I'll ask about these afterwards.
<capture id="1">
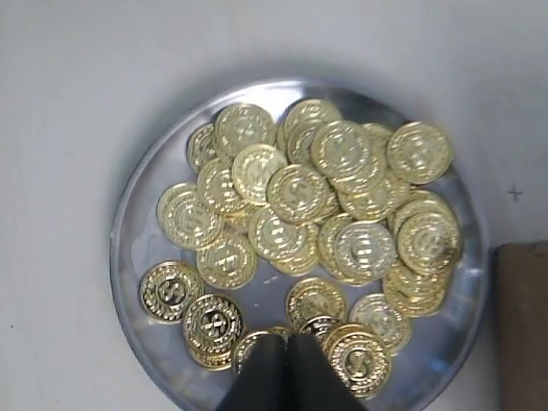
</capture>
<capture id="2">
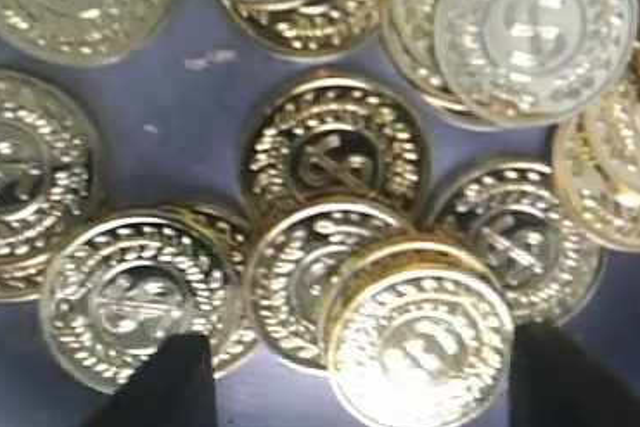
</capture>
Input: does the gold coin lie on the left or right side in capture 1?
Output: left
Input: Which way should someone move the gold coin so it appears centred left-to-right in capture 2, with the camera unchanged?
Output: left
